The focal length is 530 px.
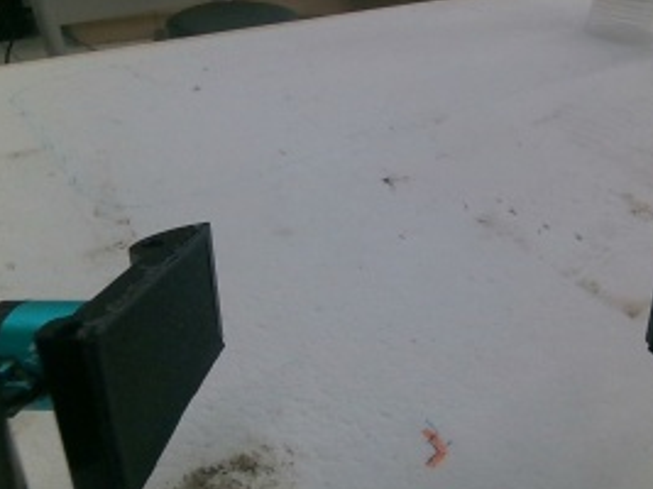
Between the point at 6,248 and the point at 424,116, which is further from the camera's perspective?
the point at 424,116

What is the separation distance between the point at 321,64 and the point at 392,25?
153 mm

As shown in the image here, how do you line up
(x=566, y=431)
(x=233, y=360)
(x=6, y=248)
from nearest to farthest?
(x=566, y=431), (x=233, y=360), (x=6, y=248)

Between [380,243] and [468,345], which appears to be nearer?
[468,345]

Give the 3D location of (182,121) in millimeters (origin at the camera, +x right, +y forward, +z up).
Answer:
(-78, 300, 68)

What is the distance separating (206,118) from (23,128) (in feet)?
0.298

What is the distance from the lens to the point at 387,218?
22.1 centimetres

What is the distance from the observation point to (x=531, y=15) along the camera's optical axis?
522mm

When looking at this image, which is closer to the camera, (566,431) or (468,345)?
(566,431)

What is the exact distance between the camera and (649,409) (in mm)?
139

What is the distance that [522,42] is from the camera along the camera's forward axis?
1.545 ft

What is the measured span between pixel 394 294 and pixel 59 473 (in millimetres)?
108

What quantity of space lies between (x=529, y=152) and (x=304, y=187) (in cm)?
12.7

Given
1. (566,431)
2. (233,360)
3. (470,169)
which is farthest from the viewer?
(470,169)

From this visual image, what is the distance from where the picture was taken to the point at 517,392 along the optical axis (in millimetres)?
146

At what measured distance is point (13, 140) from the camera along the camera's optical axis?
0.906 feet

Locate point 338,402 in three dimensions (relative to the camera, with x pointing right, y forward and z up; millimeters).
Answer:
(4, 144, -43)

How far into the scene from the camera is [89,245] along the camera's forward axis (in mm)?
204

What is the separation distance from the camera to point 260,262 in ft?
0.643

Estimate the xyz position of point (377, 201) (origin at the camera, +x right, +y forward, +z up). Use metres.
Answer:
(0.023, 0.233, 0.019)

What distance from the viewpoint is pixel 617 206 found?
0.233 m

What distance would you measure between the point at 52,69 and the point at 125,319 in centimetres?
35.8

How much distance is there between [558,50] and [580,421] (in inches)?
16.19
